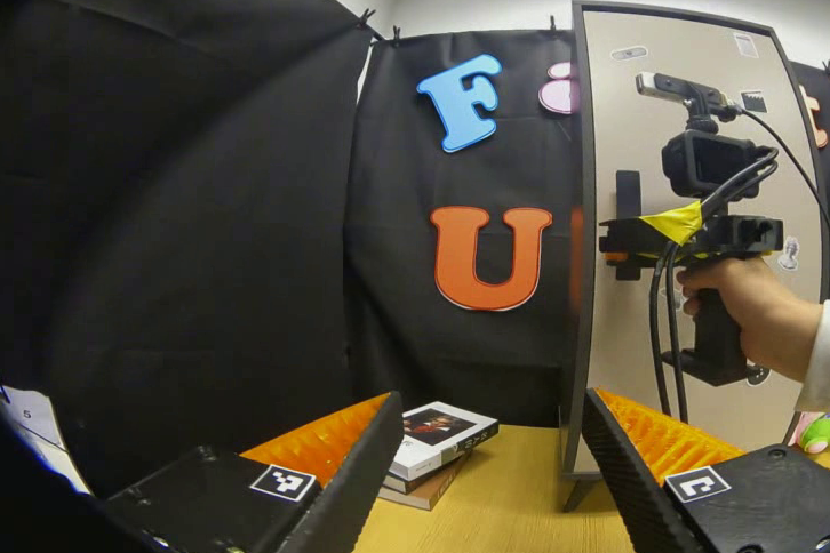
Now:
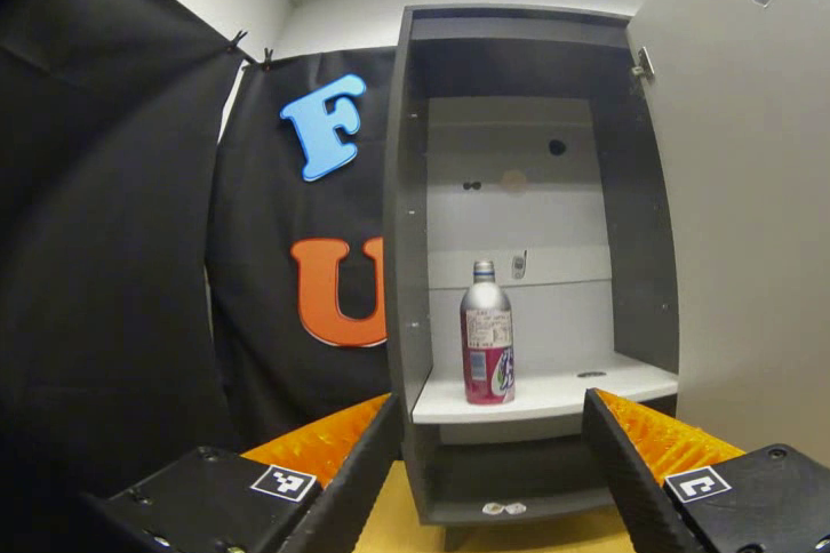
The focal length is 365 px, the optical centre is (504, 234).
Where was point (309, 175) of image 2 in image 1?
[449, 146]
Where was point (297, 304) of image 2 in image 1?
[434, 269]
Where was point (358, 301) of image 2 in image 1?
[495, 267]
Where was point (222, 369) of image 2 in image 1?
[345, 328]
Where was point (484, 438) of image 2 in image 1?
hidden
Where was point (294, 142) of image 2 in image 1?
[432, 115]
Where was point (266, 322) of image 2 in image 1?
[402, 284]
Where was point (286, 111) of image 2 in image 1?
[422, 86]
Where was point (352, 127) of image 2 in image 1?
[491, 104]
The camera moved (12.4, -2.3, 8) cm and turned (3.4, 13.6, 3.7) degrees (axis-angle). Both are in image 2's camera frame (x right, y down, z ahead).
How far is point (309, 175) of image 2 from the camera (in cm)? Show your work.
Same point in image 1: (449, 146)
Lens distortion: too large to triangulate
Depth by eye ≈ 84.7 cm
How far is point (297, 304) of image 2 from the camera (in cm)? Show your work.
Same point in image 1: (434, 269)
Lens distortion: too large to triangulate
Depth by eye ≈ 76.6 cm
